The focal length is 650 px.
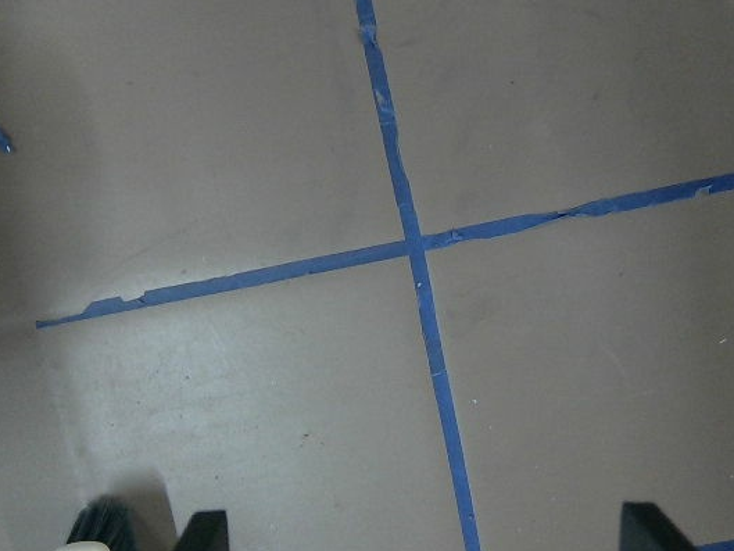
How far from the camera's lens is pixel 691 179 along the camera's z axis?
1.255 feet

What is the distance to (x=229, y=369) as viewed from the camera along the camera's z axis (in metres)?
0.41

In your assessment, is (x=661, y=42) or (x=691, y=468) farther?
(x=691, y=468)

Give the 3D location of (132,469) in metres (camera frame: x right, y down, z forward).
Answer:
(-0.154, 0.128, 0.422)

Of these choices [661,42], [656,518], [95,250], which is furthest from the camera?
[95,250]

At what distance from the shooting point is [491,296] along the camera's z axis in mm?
397

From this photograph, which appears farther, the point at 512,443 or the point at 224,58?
the point at 512,443

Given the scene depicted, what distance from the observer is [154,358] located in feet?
1.35

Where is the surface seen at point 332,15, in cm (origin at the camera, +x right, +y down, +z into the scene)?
(-2.0, -15.0, 37.6)

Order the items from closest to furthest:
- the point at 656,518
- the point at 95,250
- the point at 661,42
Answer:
the point at 656,518
the point at 661,42
the point at 95,250

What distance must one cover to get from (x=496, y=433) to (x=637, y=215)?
16.0 centimetres

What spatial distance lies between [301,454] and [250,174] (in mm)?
181

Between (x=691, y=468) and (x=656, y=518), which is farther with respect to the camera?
(x=691, y=468)

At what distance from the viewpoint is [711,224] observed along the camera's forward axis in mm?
386

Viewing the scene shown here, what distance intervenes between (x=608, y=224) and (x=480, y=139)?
0.303 ft

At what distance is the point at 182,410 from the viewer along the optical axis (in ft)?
1.36

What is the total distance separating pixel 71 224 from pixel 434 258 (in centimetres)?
22.5

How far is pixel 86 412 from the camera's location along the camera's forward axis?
1.370 ft

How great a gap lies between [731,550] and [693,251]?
0.20 m

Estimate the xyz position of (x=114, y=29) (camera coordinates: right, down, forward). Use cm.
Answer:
(-14.8, -14.4, 38.1)

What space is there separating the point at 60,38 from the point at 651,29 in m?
0.34

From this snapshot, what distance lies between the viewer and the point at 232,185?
393mm

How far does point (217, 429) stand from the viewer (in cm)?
41.6
